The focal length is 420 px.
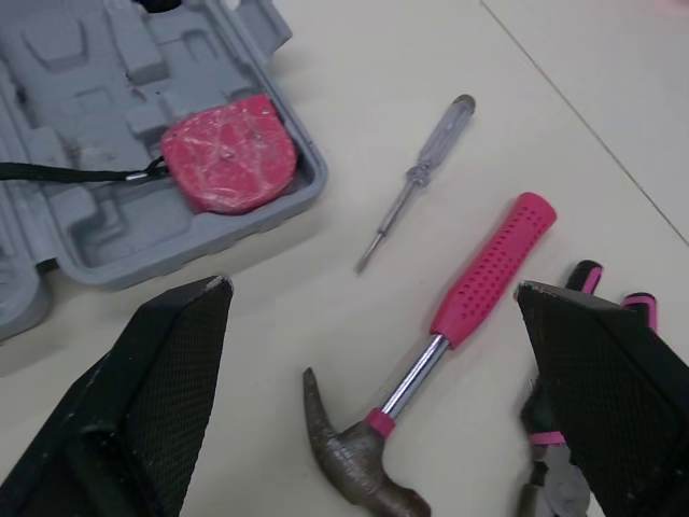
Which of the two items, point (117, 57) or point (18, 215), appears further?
point (117, 57)

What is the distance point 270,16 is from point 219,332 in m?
0.183

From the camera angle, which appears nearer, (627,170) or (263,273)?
(263,273)

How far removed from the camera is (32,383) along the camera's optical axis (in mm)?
165

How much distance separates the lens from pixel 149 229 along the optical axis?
0.627 feet

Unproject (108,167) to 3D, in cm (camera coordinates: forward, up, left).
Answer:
(19.6, 4.4, 11.0)

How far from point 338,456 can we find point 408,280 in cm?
9.0

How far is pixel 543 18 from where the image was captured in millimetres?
306

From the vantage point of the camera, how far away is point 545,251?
0.759 feet

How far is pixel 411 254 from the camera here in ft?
0.715

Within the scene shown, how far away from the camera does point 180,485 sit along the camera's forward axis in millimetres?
71

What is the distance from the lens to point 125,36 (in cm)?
21.4

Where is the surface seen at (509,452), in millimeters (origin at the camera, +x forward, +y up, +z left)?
(189, -87, -75)

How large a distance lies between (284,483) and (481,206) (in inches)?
6.72

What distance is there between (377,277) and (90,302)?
5.10 inches

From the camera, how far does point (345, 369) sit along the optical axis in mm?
191

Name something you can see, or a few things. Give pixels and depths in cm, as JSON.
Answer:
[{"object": "pink-handled hammer", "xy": [484, 292], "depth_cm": 20.3}]

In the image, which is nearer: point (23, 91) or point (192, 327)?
point (192, 327)
